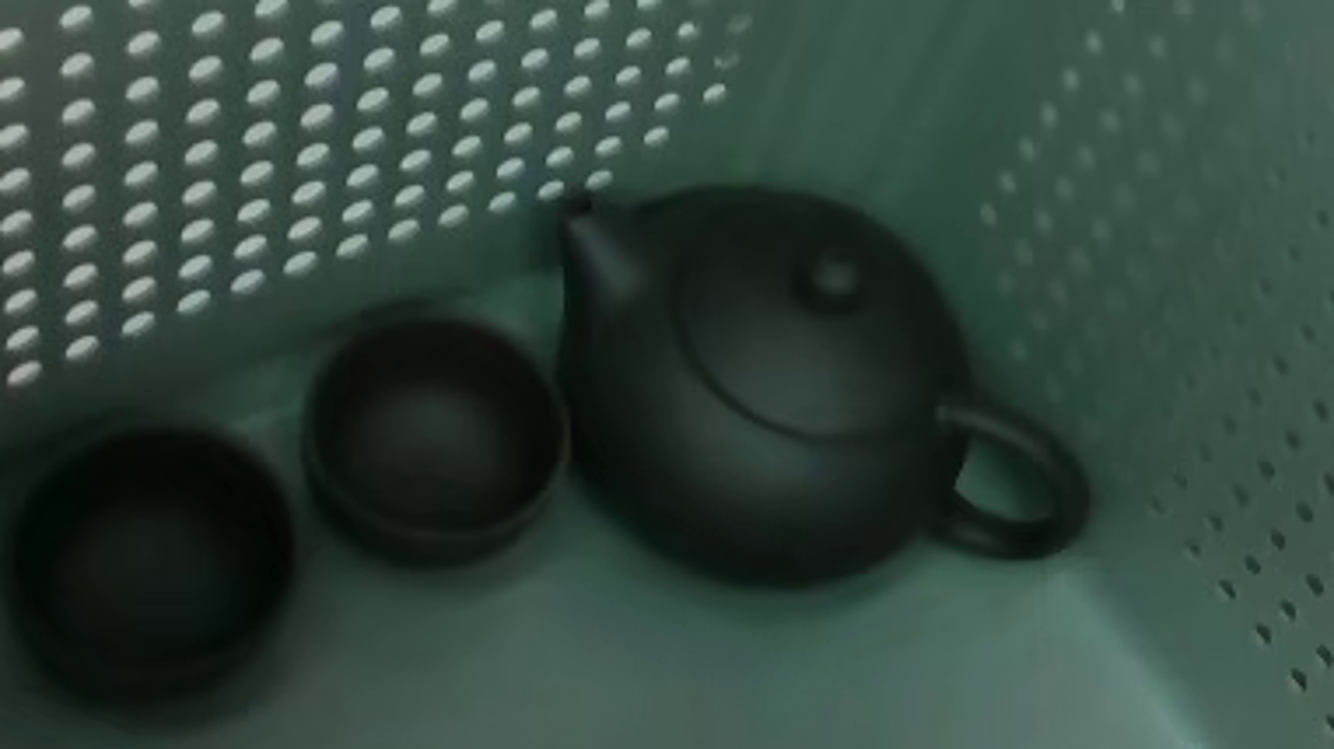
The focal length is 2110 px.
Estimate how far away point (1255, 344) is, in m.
0.37
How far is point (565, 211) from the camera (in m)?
0.41
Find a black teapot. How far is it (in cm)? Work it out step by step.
Pixel: (765, 376)
Edge pixels: (804, 196), (836, 576)
Size in the image = √((836 - 804)² + (576 - 196)²) = 381 px
True size ≈ 7.4 cm
Depth = focal length × true size / size in the image = 2110 × 7.4 / 381 = 41.0 cm
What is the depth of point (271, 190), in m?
0.36
